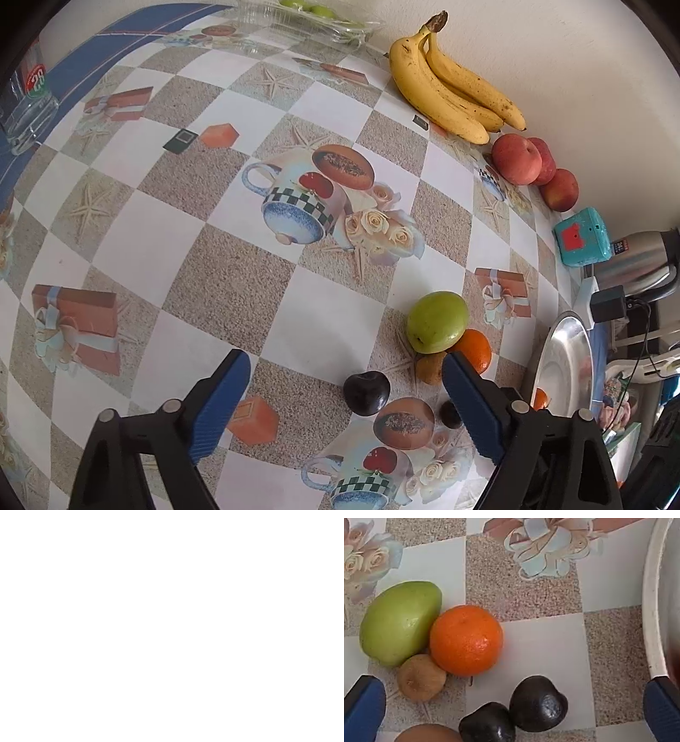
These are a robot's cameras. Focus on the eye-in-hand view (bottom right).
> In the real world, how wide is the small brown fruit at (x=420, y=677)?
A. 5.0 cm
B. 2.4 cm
B
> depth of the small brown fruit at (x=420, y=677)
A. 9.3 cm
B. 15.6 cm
B
